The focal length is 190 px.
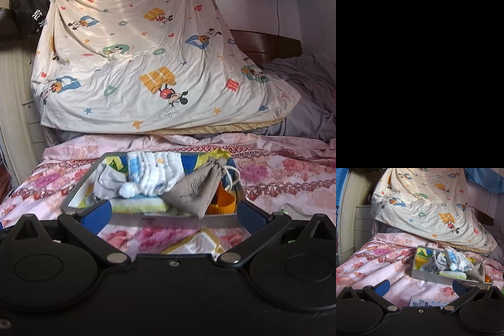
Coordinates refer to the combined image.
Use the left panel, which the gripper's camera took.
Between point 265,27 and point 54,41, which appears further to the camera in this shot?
point 265,27

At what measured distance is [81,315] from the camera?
1.38 inches

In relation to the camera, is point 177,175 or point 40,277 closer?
point 40,277

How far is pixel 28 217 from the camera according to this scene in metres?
0.077

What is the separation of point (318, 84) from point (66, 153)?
142.0 cm

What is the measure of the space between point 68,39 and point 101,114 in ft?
2.132

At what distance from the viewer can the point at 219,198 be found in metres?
0.386

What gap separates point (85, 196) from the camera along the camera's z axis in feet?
1.490

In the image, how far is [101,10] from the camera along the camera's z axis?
92.1 cm

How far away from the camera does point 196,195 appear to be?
359 mm

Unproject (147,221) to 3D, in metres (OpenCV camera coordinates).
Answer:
(-0.040, 0.104, 0.364)

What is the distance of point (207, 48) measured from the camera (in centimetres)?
82.1

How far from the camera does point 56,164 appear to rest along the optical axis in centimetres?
63.8

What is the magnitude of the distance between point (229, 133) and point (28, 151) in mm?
1213

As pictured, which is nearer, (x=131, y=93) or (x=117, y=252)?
(x=117, y=252)

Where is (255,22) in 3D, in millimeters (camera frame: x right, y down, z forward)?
(680, -1171, 1101)

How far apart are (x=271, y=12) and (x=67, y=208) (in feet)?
6.168
